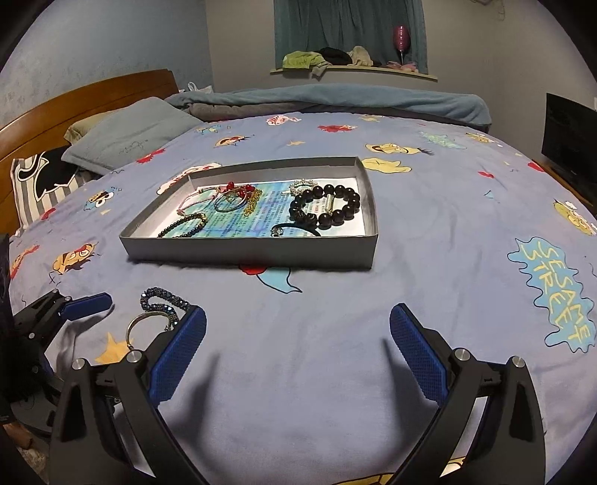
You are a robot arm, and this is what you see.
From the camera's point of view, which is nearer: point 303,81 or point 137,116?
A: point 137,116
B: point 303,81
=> A
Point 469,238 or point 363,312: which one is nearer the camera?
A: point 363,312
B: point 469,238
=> A
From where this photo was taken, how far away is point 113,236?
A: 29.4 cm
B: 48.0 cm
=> A
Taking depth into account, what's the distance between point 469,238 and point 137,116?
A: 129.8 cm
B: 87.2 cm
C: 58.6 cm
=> A
